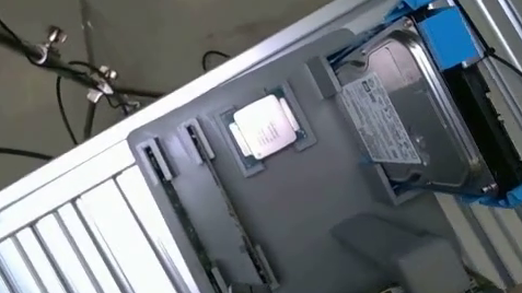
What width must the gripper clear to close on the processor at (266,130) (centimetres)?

approx. 5.0 centimetres

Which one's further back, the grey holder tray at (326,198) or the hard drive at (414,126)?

the grey holder tray

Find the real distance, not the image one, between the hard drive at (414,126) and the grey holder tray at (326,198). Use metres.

approx. 0.123 metres

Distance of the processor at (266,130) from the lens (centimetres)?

approx. 34.0 centimetres

